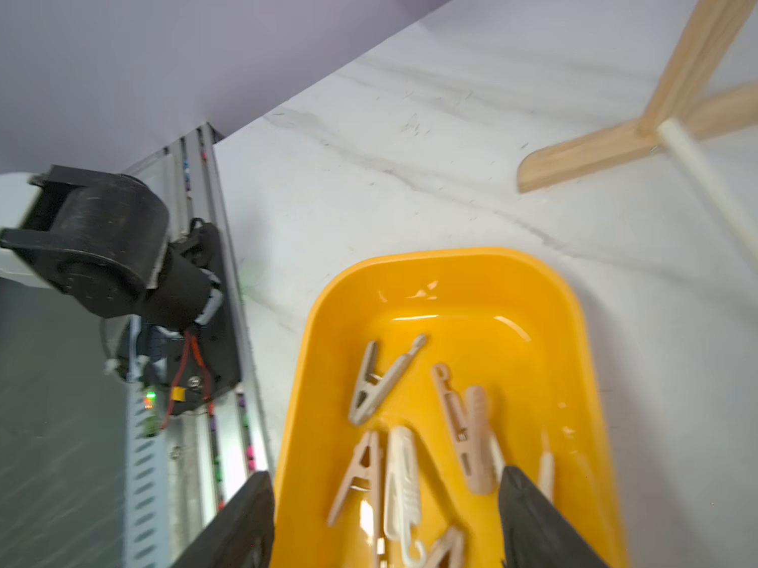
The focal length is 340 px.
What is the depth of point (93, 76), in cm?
43.3
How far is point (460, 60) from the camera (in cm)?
40.6
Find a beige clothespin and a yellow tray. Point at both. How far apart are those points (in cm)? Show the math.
Beige clothespin: at (470, 430), depth ~ 21.2 cm
Yellow tray: at (496, 312), depth ~ 24.7 cm
Gap in the image plane ~ 7.3 cm
Depth gap = 24.7 - 21.2 = 3.5 cm
Total distance = sqrt(gap in the image plane**2 + depth gap**2) = sqrt(7.3**2 + 3.5**2) = 8.1 cm
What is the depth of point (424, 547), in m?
0.208
